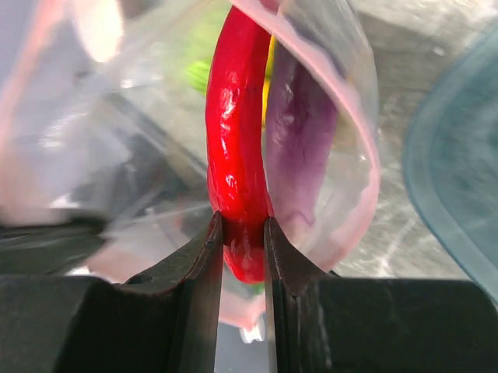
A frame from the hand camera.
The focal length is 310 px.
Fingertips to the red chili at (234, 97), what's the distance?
About 6.1 cm
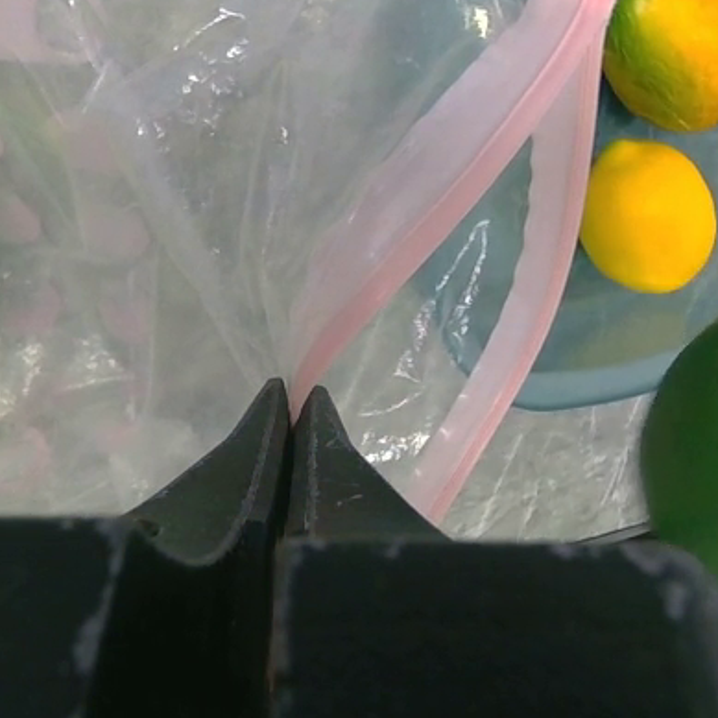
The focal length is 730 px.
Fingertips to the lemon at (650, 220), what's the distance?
About 27.9 cm
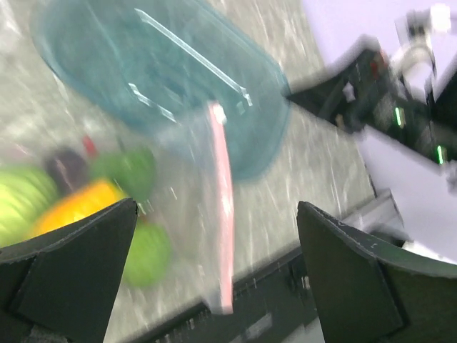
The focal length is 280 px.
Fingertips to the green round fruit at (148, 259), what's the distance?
About 18.6 cm
